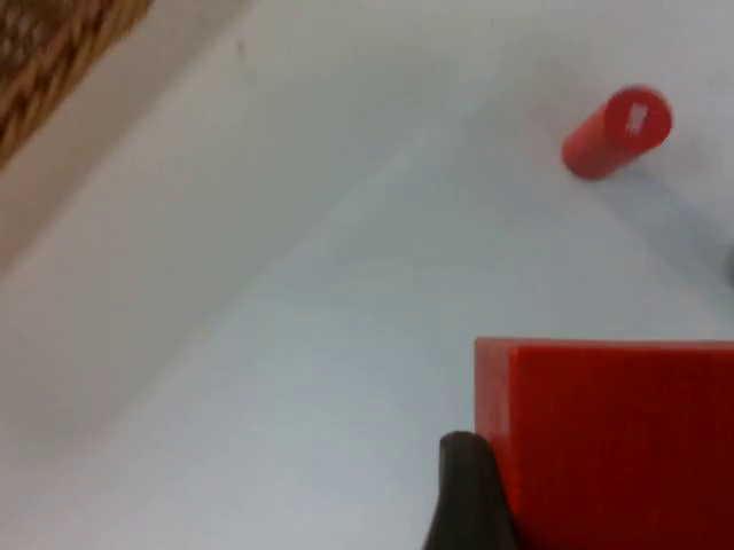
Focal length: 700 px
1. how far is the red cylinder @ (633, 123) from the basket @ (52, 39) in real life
I'd say 10.1 inches.
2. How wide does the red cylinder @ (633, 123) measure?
I'd put it at 1.0 inches.
